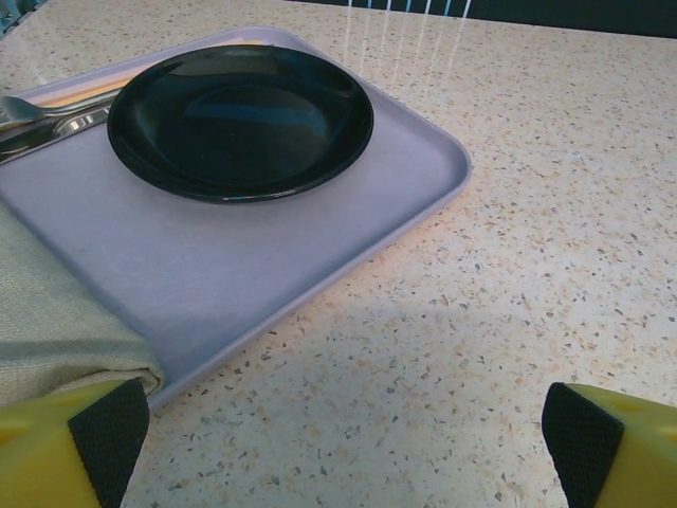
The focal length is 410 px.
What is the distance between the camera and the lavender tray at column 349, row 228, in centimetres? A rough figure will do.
21 cm
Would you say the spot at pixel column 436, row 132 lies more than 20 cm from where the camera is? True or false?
True
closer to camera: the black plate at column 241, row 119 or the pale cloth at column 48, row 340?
The pale cloth
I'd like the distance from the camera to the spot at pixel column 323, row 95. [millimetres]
268 mm
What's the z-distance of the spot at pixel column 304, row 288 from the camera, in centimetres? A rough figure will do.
19 cm
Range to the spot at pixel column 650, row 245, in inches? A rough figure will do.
9 in
